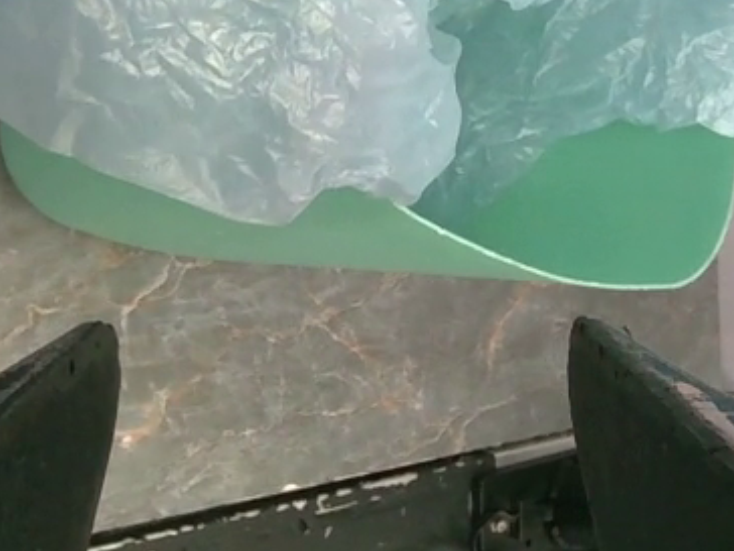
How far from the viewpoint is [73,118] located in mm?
141

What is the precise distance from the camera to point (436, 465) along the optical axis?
0.590 m

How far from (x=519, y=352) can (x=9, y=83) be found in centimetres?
53.9

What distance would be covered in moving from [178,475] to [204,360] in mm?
61

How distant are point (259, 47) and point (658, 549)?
0.098 meters

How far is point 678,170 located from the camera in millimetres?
334

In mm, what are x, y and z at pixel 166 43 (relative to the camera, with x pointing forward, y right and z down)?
(139, -33, -38)

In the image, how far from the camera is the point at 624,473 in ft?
0.397

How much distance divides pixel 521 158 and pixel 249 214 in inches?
8.55

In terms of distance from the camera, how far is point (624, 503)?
0.398 feet

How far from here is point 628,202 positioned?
1.124 feet

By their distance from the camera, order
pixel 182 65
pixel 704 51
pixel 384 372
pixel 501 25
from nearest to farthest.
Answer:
pixel 182 65 < pixel 704 51 < pixel 501 25 < pixel 384 372

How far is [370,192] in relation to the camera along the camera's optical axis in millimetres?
189

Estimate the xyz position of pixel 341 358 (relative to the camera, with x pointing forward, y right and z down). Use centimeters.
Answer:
(53.4, -1.6, 5.0)

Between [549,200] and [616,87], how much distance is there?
6.3 centimetres

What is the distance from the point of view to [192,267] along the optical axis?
1.528 ft

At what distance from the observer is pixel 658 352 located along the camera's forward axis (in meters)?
0.776

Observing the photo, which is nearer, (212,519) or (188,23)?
(188,23)

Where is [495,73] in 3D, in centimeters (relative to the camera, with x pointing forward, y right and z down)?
(34.3, 5.0, -8.0)

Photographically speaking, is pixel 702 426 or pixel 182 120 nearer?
pixel 702 426

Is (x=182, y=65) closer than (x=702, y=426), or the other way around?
(x=702, y=426)

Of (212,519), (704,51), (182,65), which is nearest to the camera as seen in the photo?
(182,65)

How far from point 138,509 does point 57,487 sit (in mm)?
349
